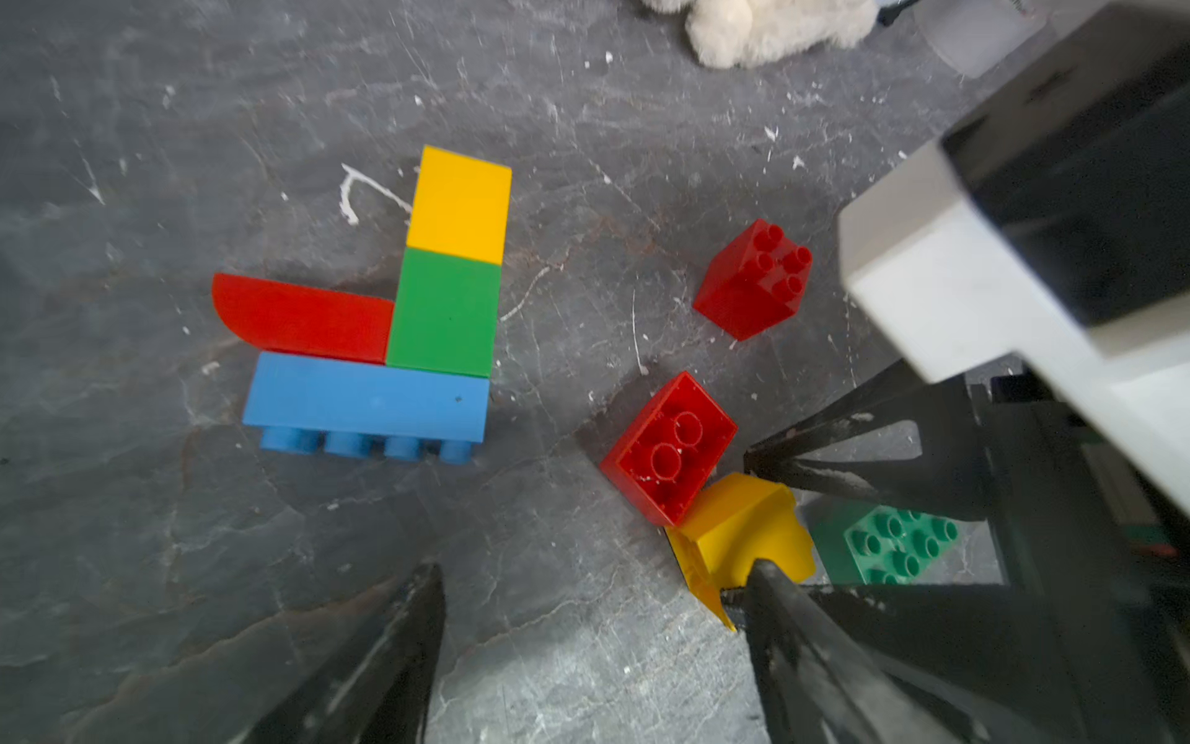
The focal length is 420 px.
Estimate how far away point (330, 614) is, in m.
0.132
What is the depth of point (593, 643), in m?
0.153
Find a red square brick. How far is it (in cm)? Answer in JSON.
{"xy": [753, 284], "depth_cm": 17.7}
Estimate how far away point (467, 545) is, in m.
0.149
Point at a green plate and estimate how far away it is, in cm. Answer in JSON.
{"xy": [894, 541], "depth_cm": 18.6}
